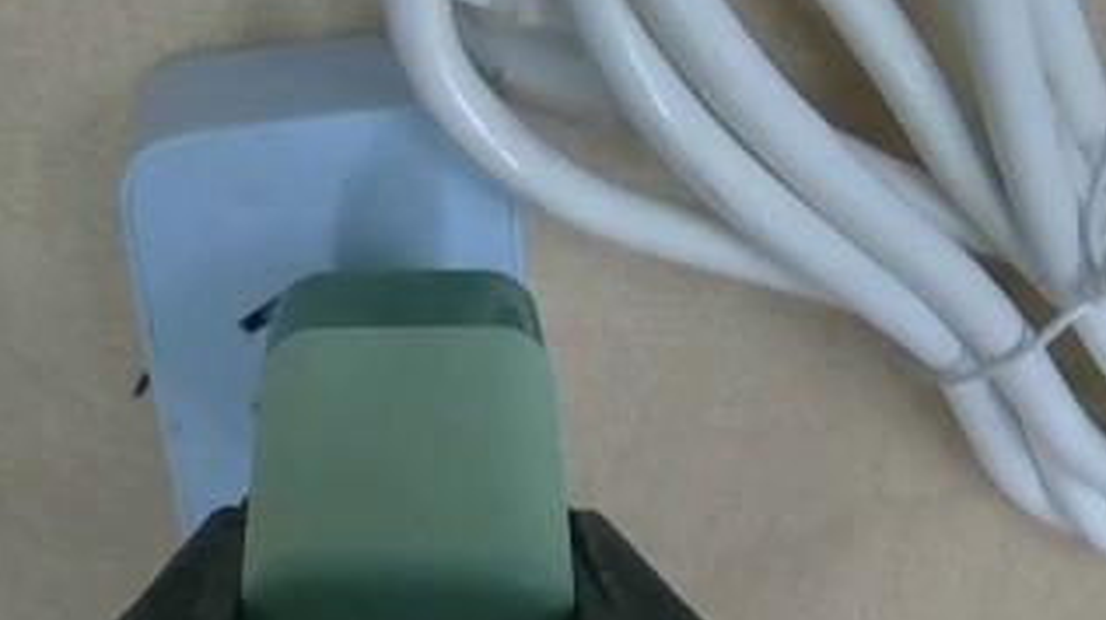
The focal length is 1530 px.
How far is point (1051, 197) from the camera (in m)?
0.17
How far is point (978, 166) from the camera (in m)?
0.17
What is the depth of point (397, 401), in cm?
12.7
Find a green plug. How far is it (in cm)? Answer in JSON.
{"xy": [411, 495], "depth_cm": 11.7}
